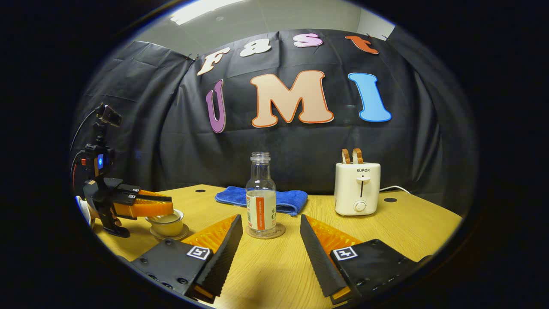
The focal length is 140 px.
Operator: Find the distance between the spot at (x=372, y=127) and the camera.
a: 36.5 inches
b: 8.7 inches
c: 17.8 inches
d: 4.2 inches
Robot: c
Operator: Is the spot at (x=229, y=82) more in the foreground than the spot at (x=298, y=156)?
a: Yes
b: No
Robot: b
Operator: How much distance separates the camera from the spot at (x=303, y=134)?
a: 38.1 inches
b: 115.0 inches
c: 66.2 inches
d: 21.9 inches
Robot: d
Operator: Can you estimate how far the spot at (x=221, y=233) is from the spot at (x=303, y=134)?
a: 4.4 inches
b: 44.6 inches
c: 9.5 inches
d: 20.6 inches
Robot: d
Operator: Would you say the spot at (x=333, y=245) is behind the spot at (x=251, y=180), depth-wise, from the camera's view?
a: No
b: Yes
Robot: a
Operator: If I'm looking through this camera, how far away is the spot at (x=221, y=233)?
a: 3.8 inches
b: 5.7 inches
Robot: a
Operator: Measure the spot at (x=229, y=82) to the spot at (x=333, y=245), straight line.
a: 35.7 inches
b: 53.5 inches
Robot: a
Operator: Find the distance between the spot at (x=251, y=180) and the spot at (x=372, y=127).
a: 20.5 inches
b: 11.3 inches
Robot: a
